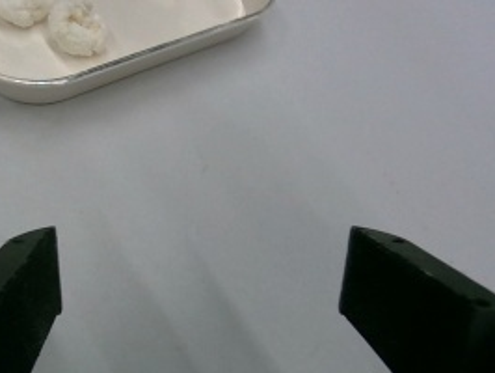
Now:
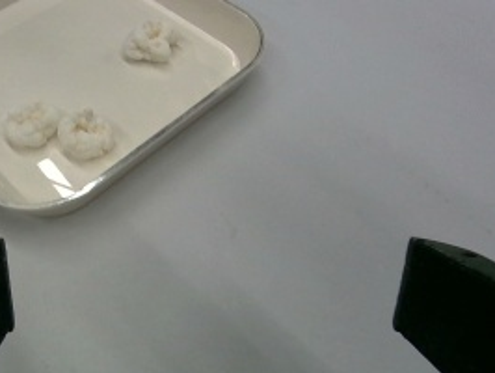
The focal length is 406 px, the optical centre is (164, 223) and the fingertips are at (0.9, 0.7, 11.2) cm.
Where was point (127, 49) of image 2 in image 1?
out of view
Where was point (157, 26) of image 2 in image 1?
out of view
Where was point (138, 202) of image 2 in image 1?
[116, 113]
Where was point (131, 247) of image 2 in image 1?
[100, 155]
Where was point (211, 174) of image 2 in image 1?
[194, 108]
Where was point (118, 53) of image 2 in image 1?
out of view
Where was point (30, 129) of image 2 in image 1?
[18, 3]
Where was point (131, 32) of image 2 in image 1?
out of view
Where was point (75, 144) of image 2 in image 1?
[65, 34]
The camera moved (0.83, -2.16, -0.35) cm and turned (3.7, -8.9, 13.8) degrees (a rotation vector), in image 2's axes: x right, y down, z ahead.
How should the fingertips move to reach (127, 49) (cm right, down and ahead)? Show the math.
Match in image 1: out of view, so can't triangulate
Depth by eye ~ 20.3 cm
Right of the camera = (x - centre x) * depth / focal length = (127 - 164) * 20.3 / 406 = -1.9 cm
Down from the camera = (y - centre y) * depth / focal length = (49 - 223) * 20.3 / 406 = -8.7 cm
From the fingertips = (right, down, depth) - fingertips = (-1.9, -8.7, 20.3) - (0.9, 0.7, 11.2) = (-2.8, -9.4, 9.1) cm
Would the fingertips close on that exact spot? no
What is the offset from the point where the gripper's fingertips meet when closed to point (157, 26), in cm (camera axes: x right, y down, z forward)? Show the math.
Match in image 1: out of view, so can't triangulate
Depth by eye ~ 20.4 cm
Right of the camera = (x - centre x) * depth / focal length = (157 - 164) * 20.4 / 406 = -0.4 cm
Down from the camera = (y - centre y) * depth / focal length = (26 - 223) * 20.4 / 406 = -9.9 cm
From the fingertips = (right, down, depth) - fingertips = (-0.4, -9.9, 20.4) - (0.9, 0.7, 11.2) = (-1.3, -10.6, 9.2) cm
Would the fingertips close on that exact spot? no
